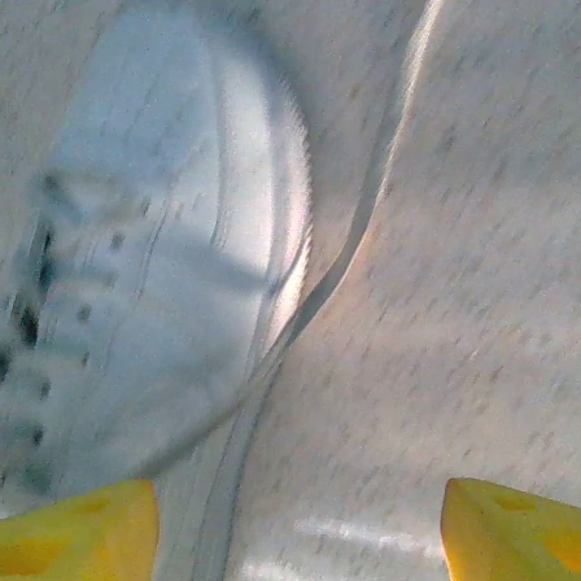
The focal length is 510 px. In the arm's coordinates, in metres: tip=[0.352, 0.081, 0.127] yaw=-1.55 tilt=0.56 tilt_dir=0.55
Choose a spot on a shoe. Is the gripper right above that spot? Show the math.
Shoe: pixel (134, 285)
Going straight down, the gripper lands at: (384, 406)
Offset right in the image ≈ -0.070 m
Offset up in the image ≈ 0.045 m
Image right, in the arm's axes = (cos(yaw), sin(yaw)) = (cos(-1.55), sin(-1.55)) = (0.021, -1.000)
Image up, in the arm's axes = (-sin(yaw), cos(yaw)) = (1.000, 0.021)
Move = offset right * image right + offset up * image up = -0.070 * (0.021, -1.000) + 0.045 * (1.000, 0.021) = (0.044, 0.071) m
New position = tip + move = (0.352, 0.081) + (0.044, 0.071) = (0.396, 0.152) m
Length of the move = sqrt(0.044^2 + 0.071^2) = 0.084 m
Lined up (within 0.02 m)? 0.084 >= 0.02, so no
